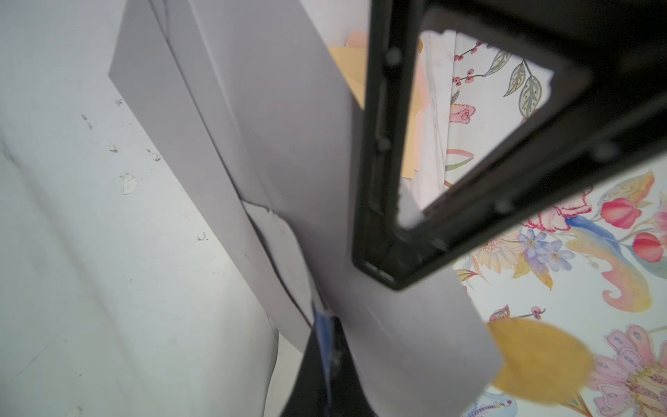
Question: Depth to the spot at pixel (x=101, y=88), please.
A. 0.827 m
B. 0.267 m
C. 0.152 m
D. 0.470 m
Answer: C. 0.152 m

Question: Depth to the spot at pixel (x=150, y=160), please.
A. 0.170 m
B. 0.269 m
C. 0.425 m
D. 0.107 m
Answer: A. 0.170 m

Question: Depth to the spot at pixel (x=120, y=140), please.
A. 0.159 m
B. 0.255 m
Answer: A. 0.159 m

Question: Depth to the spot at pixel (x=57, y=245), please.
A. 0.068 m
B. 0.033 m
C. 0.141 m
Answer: C. 0.141 m

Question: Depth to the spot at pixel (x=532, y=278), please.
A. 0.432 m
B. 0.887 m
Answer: A. 0.432 m

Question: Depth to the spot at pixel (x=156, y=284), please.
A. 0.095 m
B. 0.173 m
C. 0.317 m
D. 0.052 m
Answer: B. 0.173 m

